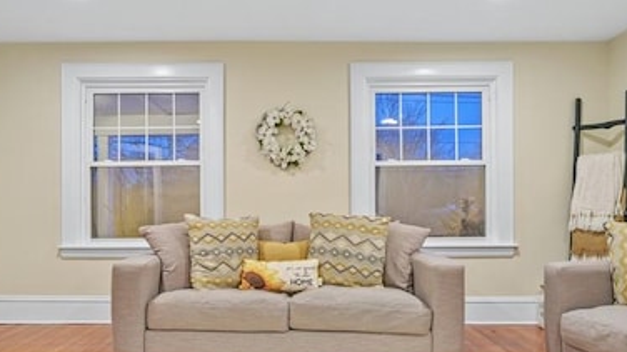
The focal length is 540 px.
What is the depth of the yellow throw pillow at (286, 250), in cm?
379.4
